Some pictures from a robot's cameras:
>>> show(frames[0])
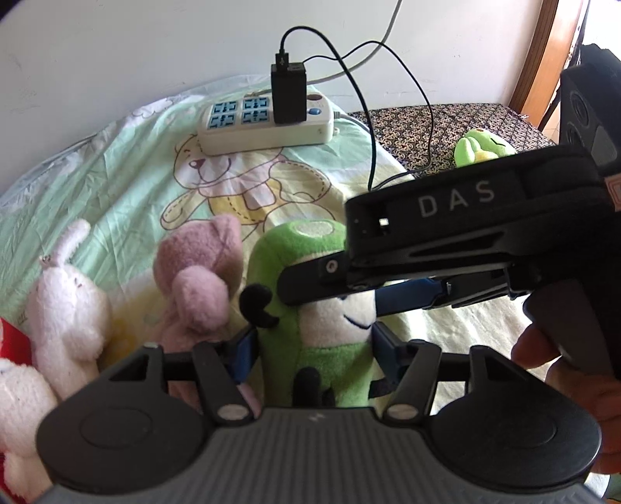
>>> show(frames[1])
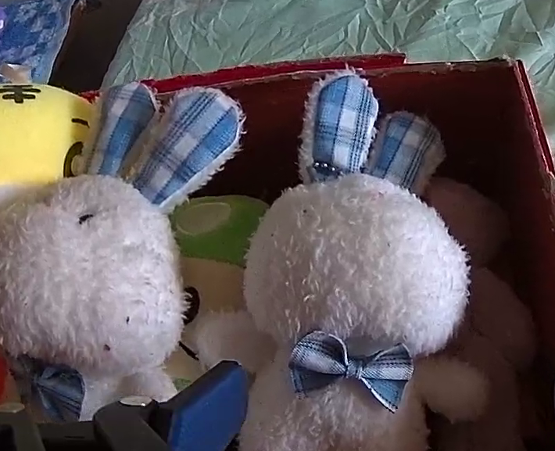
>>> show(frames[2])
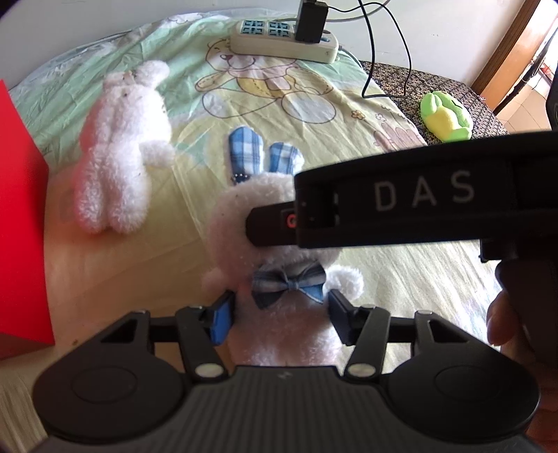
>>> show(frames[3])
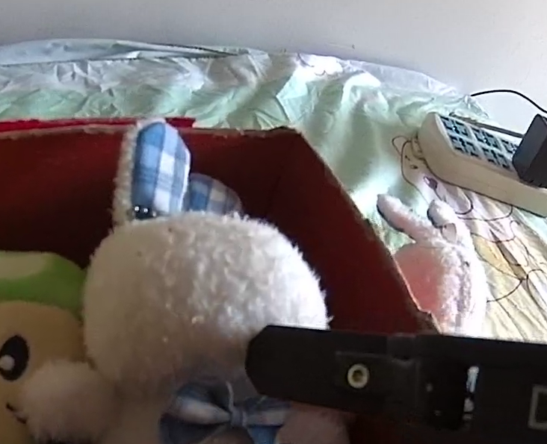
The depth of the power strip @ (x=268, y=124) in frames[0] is 28.8 cm.
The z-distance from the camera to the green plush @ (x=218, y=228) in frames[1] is 24.0 cm.
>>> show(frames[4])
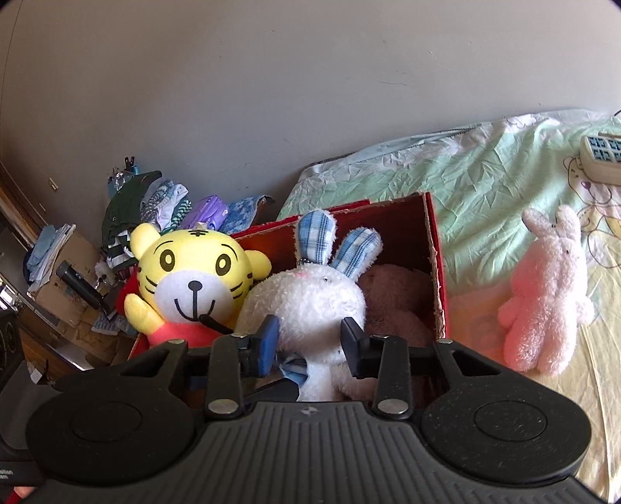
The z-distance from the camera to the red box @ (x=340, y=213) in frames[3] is 23.6 cm.
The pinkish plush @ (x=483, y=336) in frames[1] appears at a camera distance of 22.7 cm.
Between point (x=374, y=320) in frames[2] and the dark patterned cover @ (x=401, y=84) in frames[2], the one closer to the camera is point (x=374, y=320) in frames[2].
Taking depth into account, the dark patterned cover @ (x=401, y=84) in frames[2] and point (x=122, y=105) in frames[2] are 75.5 cm apart.
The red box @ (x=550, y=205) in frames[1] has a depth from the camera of 20.1 cm.
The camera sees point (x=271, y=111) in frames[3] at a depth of 54.8 cm.
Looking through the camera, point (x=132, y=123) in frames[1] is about 23.3 cm away.
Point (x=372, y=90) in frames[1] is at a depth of 25.9 cm.
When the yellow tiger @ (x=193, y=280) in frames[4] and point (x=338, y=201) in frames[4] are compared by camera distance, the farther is point (x=338, y=201) in frames[4].
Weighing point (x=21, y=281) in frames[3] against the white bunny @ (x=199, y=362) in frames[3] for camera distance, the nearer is the white bunny @ (x=199, y=362) in frames[3].
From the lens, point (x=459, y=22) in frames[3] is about 71.1 cm away.
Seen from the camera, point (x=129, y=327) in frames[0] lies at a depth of 19.1 cm.
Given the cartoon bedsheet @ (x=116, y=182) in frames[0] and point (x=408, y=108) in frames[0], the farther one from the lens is point (x=408, y=108) in frames[0].
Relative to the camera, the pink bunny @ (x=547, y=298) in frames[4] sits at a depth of 18.1 cm.
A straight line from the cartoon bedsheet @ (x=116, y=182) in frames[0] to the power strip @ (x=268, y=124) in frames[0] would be 20.1 cm long.
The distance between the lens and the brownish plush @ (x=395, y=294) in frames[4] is 22.1 cm.
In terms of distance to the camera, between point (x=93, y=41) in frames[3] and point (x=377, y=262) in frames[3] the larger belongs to point (x=93, y=41) in frames[3].
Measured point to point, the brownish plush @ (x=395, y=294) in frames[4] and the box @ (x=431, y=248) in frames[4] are 5.5 cm apart.
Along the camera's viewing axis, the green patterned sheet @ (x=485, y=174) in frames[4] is 38.6 cm out.
